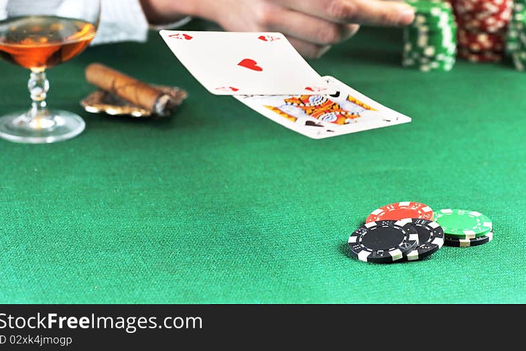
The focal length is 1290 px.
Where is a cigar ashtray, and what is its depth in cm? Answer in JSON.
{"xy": [128, 108], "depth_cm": 86.1}
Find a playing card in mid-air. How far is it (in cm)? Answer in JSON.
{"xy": [244, 62], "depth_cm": 72.7}
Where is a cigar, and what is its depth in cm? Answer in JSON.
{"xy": [130, 89], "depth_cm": 86.9}
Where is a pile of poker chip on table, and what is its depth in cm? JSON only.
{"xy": [416, 232], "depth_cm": 69.4}
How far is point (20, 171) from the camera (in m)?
0.774
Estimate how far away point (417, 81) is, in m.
0.959
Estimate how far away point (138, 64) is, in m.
0.972
